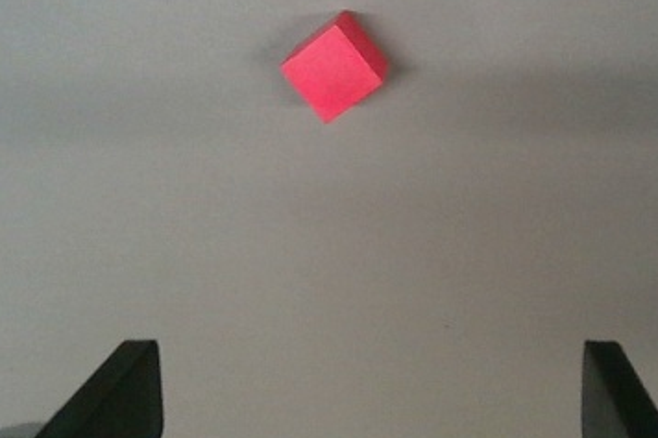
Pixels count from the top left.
* **estimated width of the red cube (centimeters):** 4.3
* **measured depth of the red cube (centimeters):** 32.1
